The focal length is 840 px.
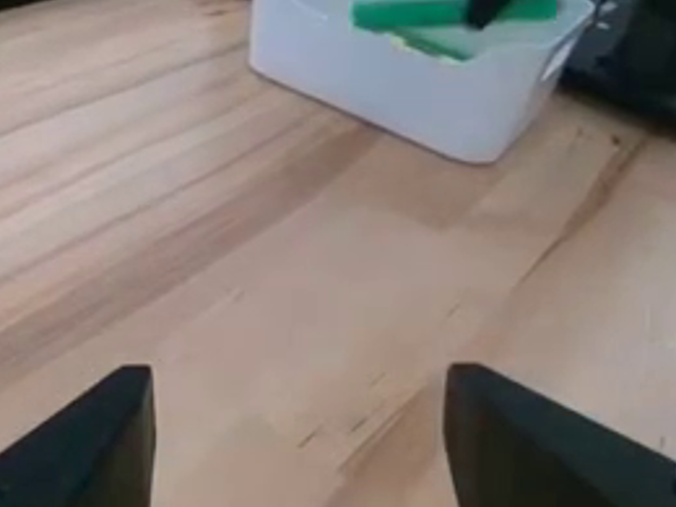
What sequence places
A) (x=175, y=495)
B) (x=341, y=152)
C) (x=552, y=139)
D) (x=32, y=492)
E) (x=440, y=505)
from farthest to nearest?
(x=552, y=139), (x=341, y=152), (x=440, y=505), (x=175, y=495), (x=32, y=492)

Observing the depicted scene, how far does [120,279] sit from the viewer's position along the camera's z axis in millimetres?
361

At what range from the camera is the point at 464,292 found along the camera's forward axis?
0.42 meters

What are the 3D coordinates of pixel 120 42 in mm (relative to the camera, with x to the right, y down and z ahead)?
(-147, -142, 554)

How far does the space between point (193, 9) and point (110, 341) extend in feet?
1.22

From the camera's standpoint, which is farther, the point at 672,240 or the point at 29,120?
the point at 672,240

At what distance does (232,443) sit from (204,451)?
0.038 ft

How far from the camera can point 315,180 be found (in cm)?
47.0

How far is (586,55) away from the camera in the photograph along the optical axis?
0.67 m

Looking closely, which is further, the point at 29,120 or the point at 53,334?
the point at 29,120

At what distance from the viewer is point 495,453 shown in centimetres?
9.3

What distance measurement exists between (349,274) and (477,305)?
0.06 metres

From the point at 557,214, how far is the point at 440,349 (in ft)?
0.53

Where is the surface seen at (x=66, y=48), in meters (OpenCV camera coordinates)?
(-0.178, -0.134, 0.532)

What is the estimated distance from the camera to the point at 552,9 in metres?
0.57

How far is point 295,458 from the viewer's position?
0.31 m

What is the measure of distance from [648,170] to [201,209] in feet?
1.03

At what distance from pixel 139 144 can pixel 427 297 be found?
0.18 metres

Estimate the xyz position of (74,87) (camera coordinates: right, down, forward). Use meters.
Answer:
(-0.160, -0.100, 0.493)

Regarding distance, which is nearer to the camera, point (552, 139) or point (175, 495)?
point (175, 495)

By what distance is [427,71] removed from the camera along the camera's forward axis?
1.640ft

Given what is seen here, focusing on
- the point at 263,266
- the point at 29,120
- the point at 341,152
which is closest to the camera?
the point at 263,266

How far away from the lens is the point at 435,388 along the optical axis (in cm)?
35.6
